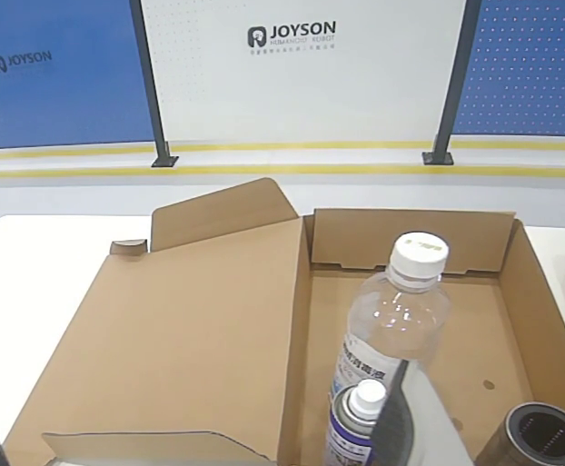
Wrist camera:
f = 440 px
Is the spot at (295, 255) in front of the spot at (428, 165), as seen from the camera?
Answer:
yes
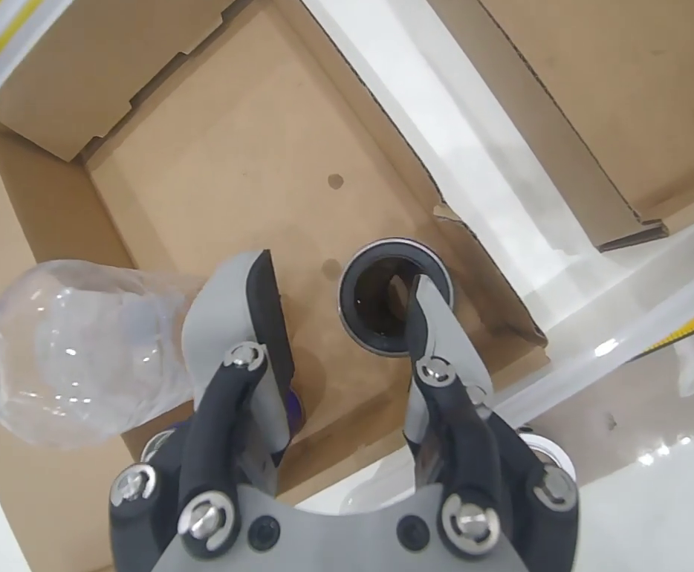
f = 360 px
Is the spot at (636, 431) in front of the spot at (203, 126), as seen from the camera?
Answer:
yes
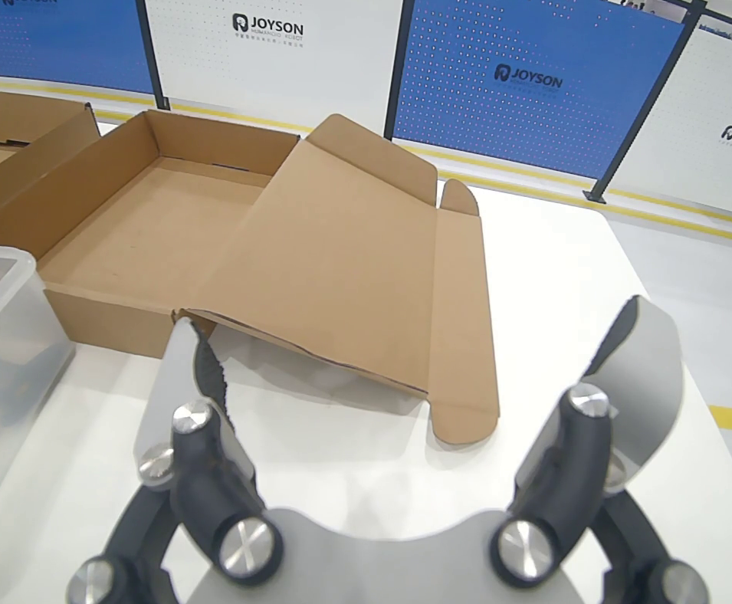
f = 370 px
Is the spot at (383, 479) in front of the spot at (333, 303), as seen from the camera?
Answer:
yes
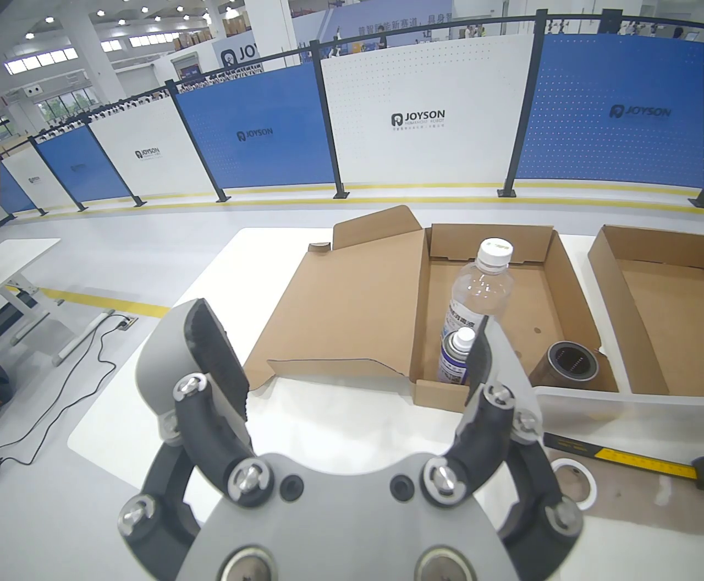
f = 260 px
Is the spot at (571, 335) in front of the spot at (61, 234), as seen from the camera?
Answer:
yes
